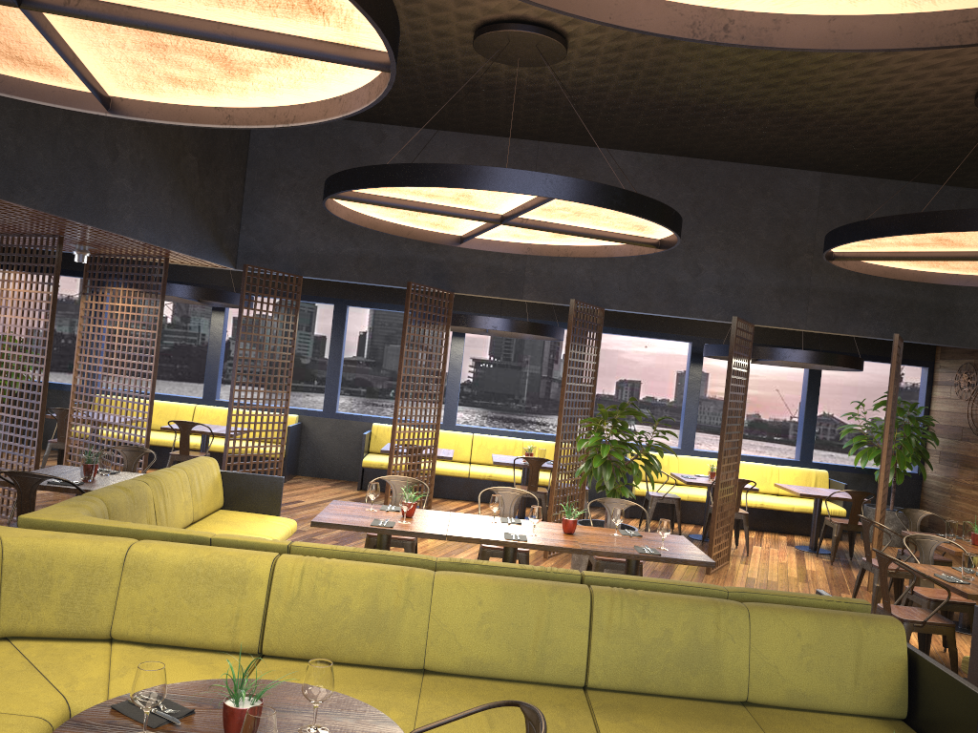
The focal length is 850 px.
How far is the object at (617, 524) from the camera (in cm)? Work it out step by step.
Edge pixels: (618, 507), (614, 536)
Actual size ≈ 21.8 cm
Size in pixels = sqrt((618 - 614)^2 + (536 - 507)^2) = 29 px
Depth = focal length * actual size / size in pixels = 850 * 21.8 / 29 = 639.0 cm
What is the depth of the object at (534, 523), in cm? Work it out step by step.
Edge pixels: (534, 504), (533, 536)
Actual size ≈ 22.3 cm
Size in pixels = sqrt((534 - 533)^2 + (536 - 504)^2) = 32 px
Depth = focal length * actual size / size in pixels = 850 * 22.3 / 32 = 592.3 cm
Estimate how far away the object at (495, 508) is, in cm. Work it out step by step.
Edge pixels: (498, 494), (493, 518)
Actual size ≈ 17.9 cm
Size in pixels = sqrt((498 - 493)^2 + (518 - 494)^2) = 25 px
Depth = focal length * actual size / size in pixels = 850 * 17.9 / 25 = 608.6 cm
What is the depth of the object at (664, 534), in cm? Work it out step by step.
Edge pixels: (664, 518), (664, 550)
Actual size ≈ 22.2 cm
Size in pixels = 550 - 518 = 32 px
Depth = focal length * actual size / size in pixels = 850 * 22.2 / 32 = 589.7 cm
